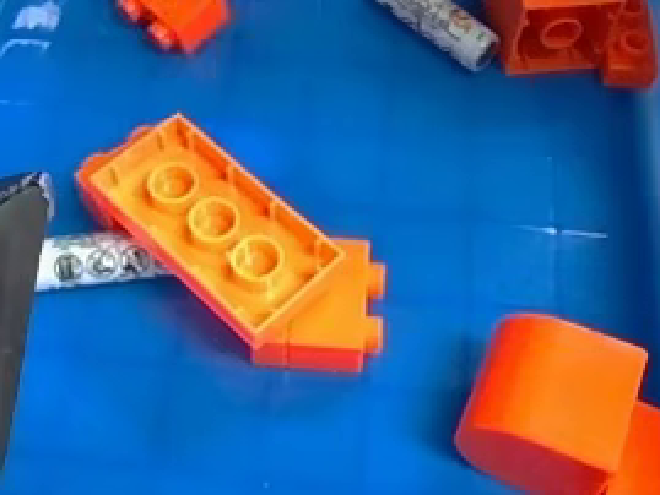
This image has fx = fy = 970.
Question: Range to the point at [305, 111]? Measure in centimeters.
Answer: Its depth is about 27.0 cm.

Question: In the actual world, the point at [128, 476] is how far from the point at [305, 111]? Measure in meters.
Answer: I get 0.109 m.

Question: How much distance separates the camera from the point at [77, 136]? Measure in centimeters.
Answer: 26.4 cm or so.

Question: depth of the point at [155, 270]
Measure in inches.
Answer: Roughly 9.2 in.

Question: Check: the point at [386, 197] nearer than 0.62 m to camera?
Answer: yes

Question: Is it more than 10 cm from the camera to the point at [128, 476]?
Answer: yes

